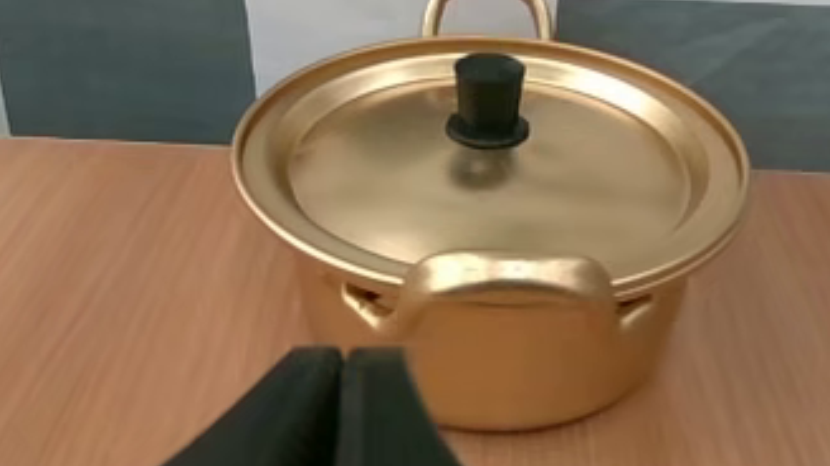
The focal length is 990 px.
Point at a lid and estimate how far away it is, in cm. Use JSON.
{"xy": [396, 153], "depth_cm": 32.8}
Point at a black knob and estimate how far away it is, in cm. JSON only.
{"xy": [484, 120], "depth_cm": 32.4}
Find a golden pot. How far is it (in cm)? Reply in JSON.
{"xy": [502, 214], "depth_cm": 29.4}
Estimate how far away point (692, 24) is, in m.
0.447
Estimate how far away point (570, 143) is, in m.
0.336
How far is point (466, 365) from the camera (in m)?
0.289
